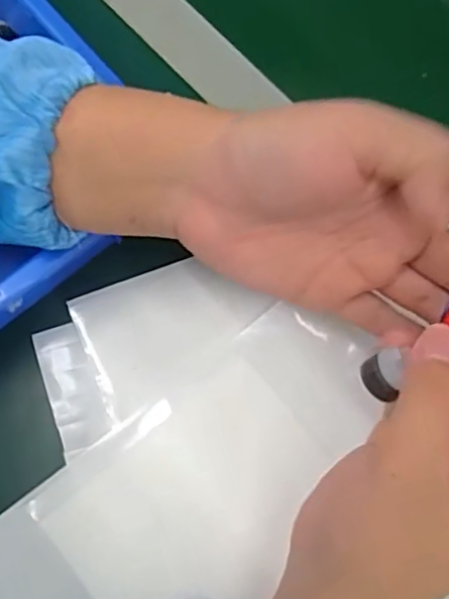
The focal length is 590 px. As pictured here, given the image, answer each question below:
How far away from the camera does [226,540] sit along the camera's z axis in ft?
1.000

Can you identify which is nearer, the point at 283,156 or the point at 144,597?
the point at 283,156

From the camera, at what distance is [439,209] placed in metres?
0.231

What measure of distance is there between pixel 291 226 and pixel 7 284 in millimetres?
140

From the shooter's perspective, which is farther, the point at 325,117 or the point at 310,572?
the point at 310,572

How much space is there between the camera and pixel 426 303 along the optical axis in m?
0.286

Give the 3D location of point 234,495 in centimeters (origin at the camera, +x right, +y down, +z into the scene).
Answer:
(0.5, 10.4, 31.2)

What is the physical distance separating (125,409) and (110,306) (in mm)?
61

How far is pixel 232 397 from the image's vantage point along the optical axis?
33.4 cm

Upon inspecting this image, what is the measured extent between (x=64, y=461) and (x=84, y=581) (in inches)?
2.54

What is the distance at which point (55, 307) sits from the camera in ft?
1.116

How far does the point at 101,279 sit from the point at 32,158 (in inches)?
4.31

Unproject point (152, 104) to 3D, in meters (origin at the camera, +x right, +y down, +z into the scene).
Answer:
(-0.031, -0.082, 0.253)

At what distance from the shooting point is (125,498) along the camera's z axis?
314 mm

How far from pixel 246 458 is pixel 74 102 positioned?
198 millimetres

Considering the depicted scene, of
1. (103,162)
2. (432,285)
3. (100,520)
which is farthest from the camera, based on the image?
(100,520)

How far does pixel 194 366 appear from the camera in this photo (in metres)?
0.341

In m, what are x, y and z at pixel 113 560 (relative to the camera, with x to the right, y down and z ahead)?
(-0.060, 0.140, 0.307)

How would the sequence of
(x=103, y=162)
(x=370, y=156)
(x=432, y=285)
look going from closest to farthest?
(x=370, y=156)
(x=103, y=162)
(x=432, y=285)

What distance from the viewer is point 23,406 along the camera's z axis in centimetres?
33.3

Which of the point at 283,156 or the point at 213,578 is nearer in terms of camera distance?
the point at 283,156

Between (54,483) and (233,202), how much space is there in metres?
0.187

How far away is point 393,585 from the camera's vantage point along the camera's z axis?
9.37 inches
